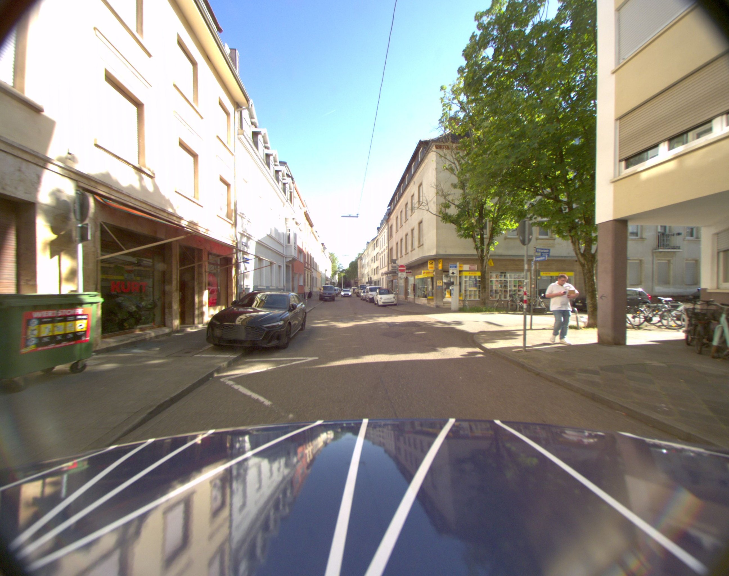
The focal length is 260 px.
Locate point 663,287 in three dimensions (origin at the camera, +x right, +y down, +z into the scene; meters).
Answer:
(23.07, -0.27, 19.84)

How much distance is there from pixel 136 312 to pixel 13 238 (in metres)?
3.38

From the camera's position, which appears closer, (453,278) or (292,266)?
(453,278)

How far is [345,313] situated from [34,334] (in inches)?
515

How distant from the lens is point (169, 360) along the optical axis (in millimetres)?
5658

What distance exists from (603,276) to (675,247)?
72.1 ft

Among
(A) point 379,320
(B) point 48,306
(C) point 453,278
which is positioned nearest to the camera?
(B) point 48,306

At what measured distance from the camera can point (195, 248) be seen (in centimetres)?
897

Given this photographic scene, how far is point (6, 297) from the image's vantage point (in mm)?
4164

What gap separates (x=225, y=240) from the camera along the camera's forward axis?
11158 mm

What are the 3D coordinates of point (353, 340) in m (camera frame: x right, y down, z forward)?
(-0.41, 1.59, 8.23)

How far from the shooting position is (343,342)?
311 inches

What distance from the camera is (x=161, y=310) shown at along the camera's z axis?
24.9 feet

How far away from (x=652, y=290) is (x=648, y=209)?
2168 cm

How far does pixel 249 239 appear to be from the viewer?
14.0 meters

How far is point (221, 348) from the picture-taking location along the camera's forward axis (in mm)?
5788

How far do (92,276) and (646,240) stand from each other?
101 ft

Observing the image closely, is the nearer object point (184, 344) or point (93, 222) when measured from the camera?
point (93, 222)

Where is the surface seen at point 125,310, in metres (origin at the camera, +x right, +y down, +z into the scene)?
(-6.34, 0.52, 6.76)

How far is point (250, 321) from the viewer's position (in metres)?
5.99

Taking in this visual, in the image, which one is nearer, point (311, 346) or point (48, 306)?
point (48, 306)

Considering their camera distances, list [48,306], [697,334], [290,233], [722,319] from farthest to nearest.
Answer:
1. [290,233]
2. [697,334]
3. [722,319]
4. [48,306]

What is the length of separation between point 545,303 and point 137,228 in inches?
419
